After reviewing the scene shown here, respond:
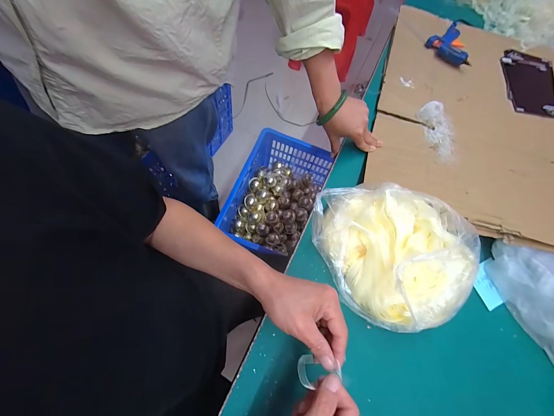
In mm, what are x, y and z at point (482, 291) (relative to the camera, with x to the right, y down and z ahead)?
(398, 161, 473)

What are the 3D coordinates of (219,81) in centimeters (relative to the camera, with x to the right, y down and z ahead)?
(-11.6, -25.6, 49.4)

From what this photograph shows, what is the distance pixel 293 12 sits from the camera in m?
0.373

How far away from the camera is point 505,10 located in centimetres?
96.1

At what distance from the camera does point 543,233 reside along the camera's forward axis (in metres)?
0.465

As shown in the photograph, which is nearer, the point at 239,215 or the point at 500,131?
the point at 500,131

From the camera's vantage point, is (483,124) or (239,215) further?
(239,215)

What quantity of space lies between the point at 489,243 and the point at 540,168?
0.268 meters

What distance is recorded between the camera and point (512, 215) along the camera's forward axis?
0.481 m

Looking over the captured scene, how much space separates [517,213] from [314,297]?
48.3 cm

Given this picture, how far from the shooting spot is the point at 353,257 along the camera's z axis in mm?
428

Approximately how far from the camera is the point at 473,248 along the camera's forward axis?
0.396 metres

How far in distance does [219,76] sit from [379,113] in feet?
1.257

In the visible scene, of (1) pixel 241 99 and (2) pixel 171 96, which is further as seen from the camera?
(1) pixel 241 99

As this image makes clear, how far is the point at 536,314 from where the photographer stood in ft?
1.453

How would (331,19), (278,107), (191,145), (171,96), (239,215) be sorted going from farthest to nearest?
(278,107), (239,215), (191,145), (171,96), (331,19)

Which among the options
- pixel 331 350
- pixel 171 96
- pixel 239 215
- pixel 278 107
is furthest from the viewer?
pixel 278 107

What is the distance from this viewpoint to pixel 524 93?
69.9cm

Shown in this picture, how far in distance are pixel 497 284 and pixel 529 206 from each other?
180 millimetres

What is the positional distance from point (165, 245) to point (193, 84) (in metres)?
0.297

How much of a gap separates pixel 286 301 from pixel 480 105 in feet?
2.489

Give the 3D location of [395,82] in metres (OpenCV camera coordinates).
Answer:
(0.317, -0.335, 0.651)

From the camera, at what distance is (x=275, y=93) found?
1790 millimetres
